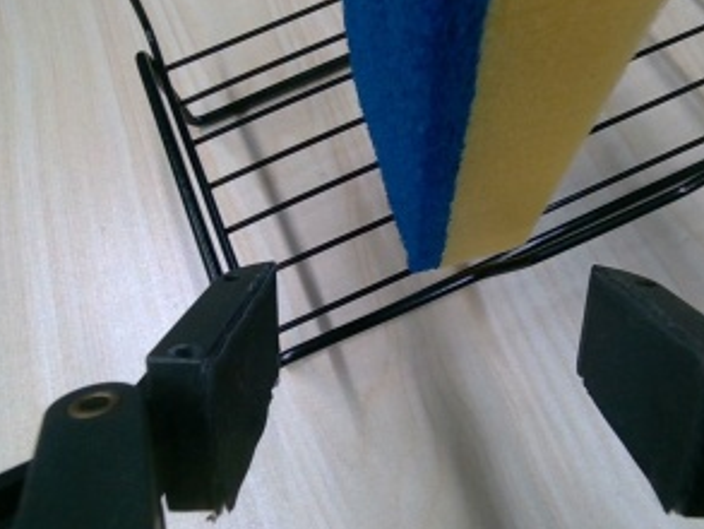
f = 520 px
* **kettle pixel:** not in frame
